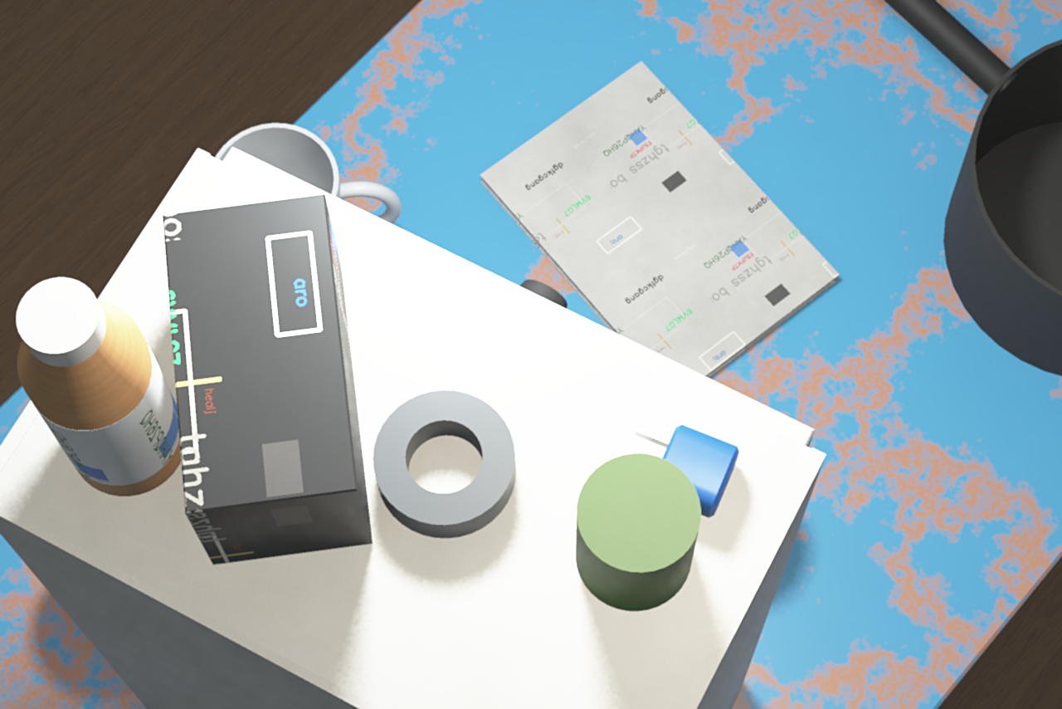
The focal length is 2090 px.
(1) Estimate the camera's range to the bottle @ <97, 388>. (in m) Roughly is fine. Just the number.
Solution: 0.78
(2) distance from camera to the plug @ <699, 462> in m? Roughly is fine. Just the number.
Solution: 0.86
(3) If you measured straight from the spot at <223, 132> to the plug @ <699, 462> with a ruler, what would you get in m? Roughly is fine. Just the number.
Solution: 1.50
(4) which one closer to camera, the spot at <483, 262> or the cylinder @ <636, 531>?
Solution: cylinder @ <636, 531>
(5) Give me the depth of the box @ <265, 380>. (in m) Roughly is fine. Just the number.
Solution: 0.82
(6) what is distance of the spot at <466, 611> to the camera
(in m) Roughly is fine. Just the number.
Solution: 0.86
(7) What distance is there between the spot at <15, 646> and the box @ <265, 380> in m? Roughly is fine. Just the number.
Solution: 0.57
(8) Estimate depth: the spot at <223, 132>. (in m) Roughly is fine. Just the number.
Solution: 2.28
